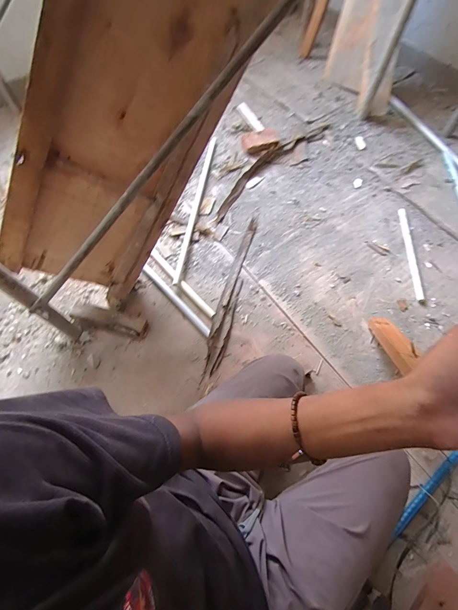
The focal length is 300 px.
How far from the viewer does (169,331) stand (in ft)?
3.104

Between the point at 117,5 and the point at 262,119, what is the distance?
1.004 meters

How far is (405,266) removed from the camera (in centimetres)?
106.2

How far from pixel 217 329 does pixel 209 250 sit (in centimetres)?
31.7

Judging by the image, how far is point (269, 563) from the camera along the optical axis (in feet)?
1.498

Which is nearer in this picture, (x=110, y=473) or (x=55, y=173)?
(x=110, y=473)

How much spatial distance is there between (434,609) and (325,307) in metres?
0.732

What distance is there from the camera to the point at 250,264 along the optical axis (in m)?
1.062

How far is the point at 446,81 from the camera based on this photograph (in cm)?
153.7

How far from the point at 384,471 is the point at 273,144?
1.279 metres

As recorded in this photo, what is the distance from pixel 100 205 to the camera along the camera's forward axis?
30.39 inches

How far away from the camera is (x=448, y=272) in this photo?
1043 mm

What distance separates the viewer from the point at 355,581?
0.462 m

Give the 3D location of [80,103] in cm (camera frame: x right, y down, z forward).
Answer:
(-30.0, -40.7, 60.6)

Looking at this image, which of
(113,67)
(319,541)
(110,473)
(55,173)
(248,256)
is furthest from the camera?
(248,256)

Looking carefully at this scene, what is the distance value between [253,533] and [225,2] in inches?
37.41

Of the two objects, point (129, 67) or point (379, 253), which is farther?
point (379, 253)

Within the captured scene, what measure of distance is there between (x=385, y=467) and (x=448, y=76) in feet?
6.390

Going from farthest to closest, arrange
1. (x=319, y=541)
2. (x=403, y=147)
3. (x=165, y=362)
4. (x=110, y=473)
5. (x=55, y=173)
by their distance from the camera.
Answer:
(x=403, y=147) → (x=165, y=362) → (x=55, y=173) → (x=319, y=541) → (x=110, y=473)

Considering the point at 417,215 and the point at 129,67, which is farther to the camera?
the point at 417,215

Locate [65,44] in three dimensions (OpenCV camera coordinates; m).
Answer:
(-0.290, -0.464, 0.533)

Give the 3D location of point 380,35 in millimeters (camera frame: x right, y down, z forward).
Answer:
(632, -1124, 1248)

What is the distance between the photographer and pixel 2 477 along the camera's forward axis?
0.564 feet
